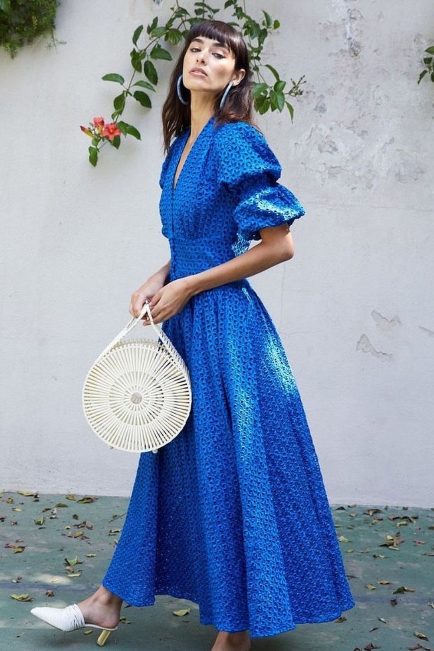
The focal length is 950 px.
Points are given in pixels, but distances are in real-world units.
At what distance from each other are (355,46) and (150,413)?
2233mm

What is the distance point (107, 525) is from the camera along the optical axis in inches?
149

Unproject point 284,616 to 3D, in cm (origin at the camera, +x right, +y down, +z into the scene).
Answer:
(16, 71, 232)

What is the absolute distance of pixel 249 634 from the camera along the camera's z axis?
100 inches

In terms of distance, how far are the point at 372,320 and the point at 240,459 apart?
1838mm

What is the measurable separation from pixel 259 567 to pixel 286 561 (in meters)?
0.15

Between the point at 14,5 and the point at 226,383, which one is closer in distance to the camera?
the point at 226,383

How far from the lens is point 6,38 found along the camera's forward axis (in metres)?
3.92

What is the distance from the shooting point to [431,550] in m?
3.62

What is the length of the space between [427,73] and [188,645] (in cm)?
251

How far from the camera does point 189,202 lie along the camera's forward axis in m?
2.44

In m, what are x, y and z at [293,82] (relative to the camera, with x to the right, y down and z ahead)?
(0.31, -0.99, 3.88)

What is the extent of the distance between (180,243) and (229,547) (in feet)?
2.63

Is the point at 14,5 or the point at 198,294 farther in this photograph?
the point at 14,5

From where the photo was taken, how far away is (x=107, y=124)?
389 centimetres

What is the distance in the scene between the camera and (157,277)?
265 centimetres

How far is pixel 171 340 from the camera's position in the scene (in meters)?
2.61

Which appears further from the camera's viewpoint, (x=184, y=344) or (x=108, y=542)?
(x=108, y=542)

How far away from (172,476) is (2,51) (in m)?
2.24

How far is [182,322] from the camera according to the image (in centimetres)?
255

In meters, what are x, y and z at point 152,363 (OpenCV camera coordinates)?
(-0.16, 0.09, 2.35)
